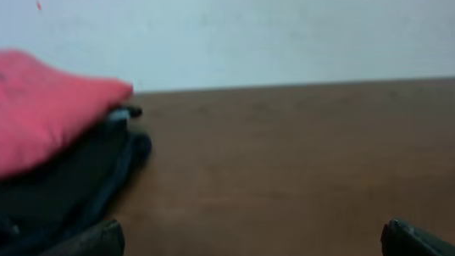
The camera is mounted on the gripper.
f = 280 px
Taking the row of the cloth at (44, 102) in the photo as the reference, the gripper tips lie below it.
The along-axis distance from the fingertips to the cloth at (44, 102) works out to 180 mm.
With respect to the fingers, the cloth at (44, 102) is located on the left.
